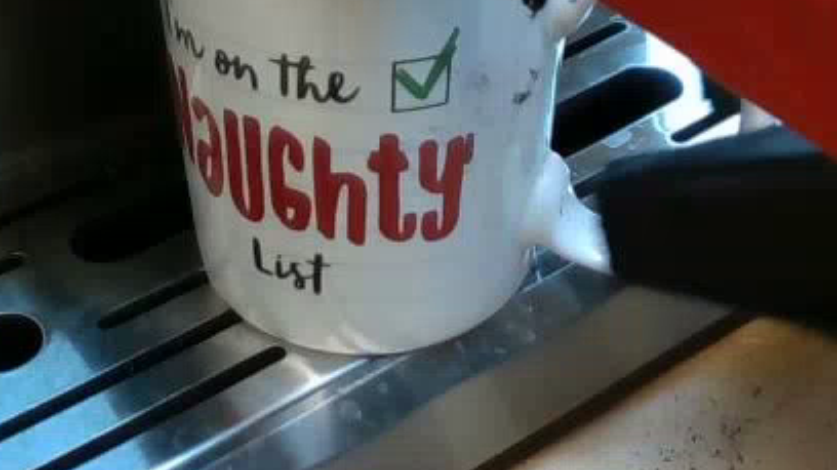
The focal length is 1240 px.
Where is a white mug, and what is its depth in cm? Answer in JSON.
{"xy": [366, 91], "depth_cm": 21.9}
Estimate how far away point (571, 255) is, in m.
0.28
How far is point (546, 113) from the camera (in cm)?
25.0
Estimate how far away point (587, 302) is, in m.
0.29
